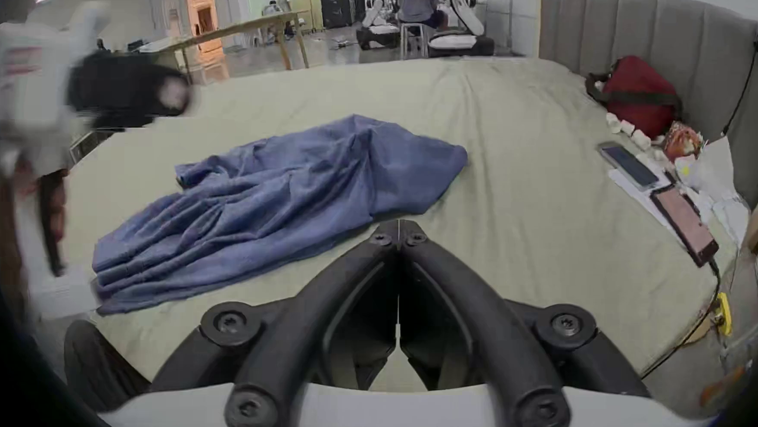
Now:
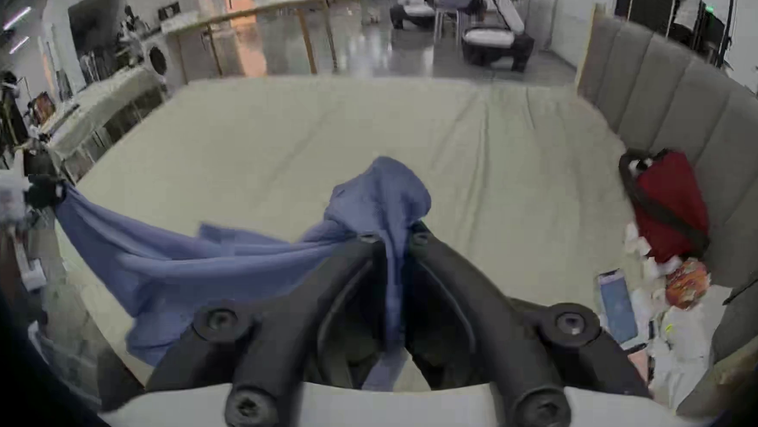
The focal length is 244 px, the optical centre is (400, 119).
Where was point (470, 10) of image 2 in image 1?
[432, 22]
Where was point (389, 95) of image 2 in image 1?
[376, 72]
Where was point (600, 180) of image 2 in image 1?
[573, 98]
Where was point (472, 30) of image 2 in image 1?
[436, 37]
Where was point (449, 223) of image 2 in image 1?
[455, 126]
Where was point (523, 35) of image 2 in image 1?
[483, 36]
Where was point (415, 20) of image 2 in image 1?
[381, 40]
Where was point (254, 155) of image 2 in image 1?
[259, 117]
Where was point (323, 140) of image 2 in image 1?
[325, 100]
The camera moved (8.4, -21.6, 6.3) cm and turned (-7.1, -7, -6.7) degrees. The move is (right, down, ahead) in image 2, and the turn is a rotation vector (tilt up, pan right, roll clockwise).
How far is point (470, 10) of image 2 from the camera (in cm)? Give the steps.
In image 1: (432, 22)
Lens distortion: too large to triangulate
Estimated depth ≈ 263.2 cm
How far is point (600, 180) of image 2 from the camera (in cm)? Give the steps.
In image 1: (573, 98)
Lens distortion: too large to triangulate
Estimated depth ≈ 45.4 cm
